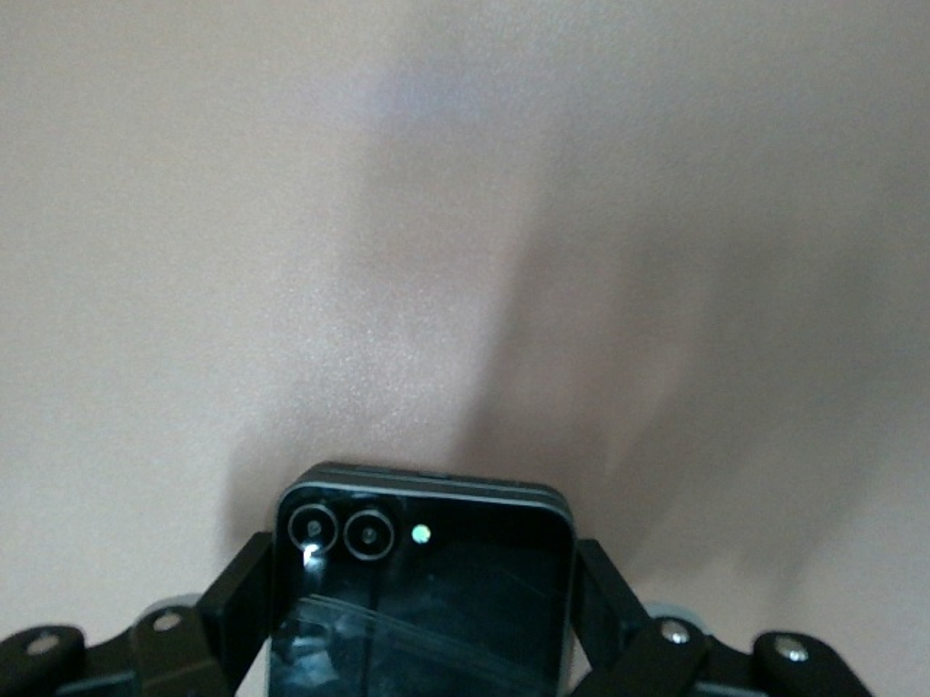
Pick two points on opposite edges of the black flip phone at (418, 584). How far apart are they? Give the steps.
Real size ≈ 7.1 cm
Endpoints: (276, 578), (570, 591)
Apparent size = √((570 − 276)² + (591 − 578)²) = 294 px
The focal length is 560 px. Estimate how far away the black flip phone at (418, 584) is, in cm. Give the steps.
Depth = focal length × real size ÷ apparent size = 560 × 7.1 ÷ 294 = 13.5 cm
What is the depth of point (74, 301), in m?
0.15
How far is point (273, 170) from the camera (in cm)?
14.4
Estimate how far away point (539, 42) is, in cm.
13.7
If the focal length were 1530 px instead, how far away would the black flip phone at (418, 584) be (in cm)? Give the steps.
Depth = focal length × real size ÷ apparent size = 1530 × 7.1 ÷ 294 = 36.9 cm
